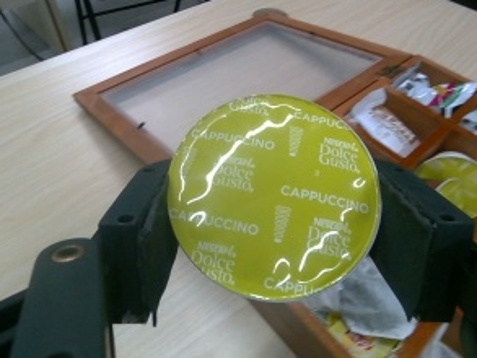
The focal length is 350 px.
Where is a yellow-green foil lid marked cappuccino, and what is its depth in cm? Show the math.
Location: (272, 194)
Opposite edges: (168, 198), (380, 198)
Apparent size = 380 − 168 = 212 px
Actual size ≈ 5.1 cm
Distance = focal length × actual size / apparent size = 350 × 5.1 / 212 = 8.4 cm
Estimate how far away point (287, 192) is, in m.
0.084
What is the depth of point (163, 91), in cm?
34.7
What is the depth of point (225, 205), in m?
0.084
